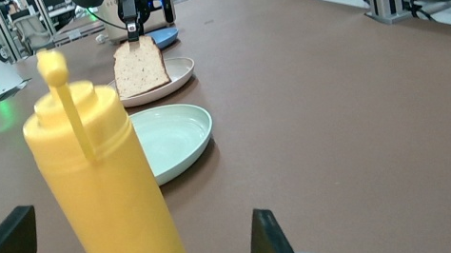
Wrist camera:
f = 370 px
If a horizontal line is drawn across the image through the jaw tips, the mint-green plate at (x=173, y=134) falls above it.
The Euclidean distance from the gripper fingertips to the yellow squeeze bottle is 6.2 cm.
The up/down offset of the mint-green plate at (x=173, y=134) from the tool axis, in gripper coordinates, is 4.9 cm down.
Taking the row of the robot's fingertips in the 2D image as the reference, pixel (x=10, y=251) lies below it.
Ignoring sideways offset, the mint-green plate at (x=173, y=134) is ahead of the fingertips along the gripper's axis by 33.5 cm.
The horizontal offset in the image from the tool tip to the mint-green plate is 1.7 cm right.
